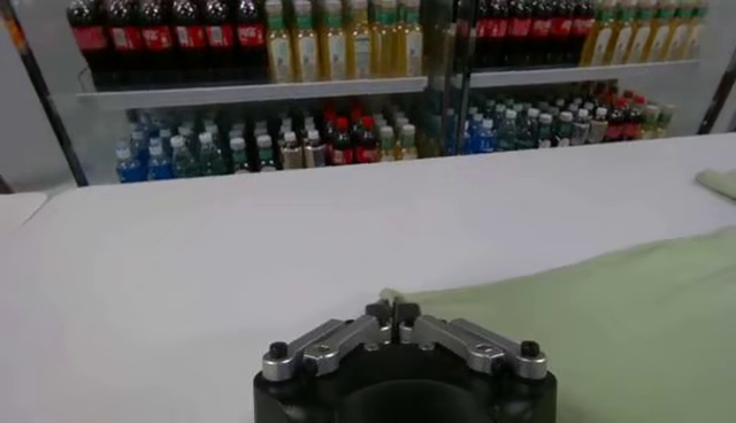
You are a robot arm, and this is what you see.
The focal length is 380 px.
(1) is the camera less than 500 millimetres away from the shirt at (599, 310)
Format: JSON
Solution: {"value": true}
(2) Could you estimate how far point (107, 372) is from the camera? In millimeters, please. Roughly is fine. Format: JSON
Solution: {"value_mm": 201}
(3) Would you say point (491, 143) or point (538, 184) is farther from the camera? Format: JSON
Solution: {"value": "point (491, 143)"}
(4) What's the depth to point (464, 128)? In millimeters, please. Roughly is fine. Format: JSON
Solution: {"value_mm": 1087}
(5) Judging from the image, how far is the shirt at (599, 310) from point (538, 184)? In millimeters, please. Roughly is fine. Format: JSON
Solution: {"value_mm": 168}
